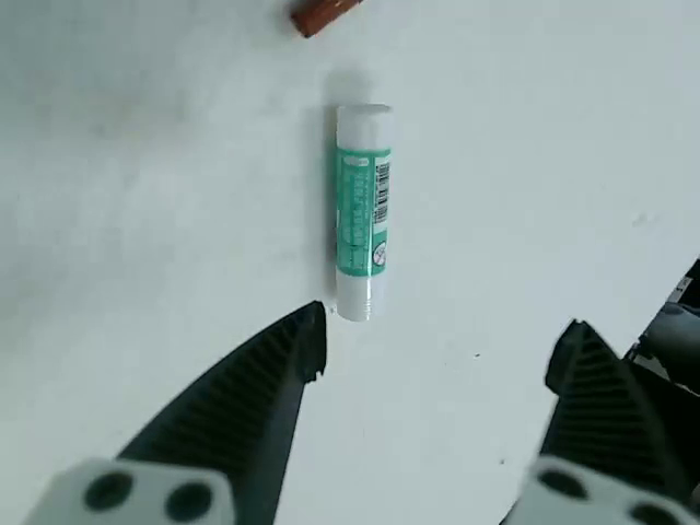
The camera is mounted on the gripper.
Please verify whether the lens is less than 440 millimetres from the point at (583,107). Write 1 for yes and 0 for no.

1

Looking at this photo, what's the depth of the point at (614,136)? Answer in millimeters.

342 millimetres

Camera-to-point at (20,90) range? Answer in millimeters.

149 millimetres

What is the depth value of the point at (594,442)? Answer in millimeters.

86 millimetres

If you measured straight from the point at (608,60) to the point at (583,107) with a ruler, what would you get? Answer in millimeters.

30 millimetres

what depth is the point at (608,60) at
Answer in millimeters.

302 millimetres

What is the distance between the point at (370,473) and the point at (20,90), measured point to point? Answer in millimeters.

279 millimetres

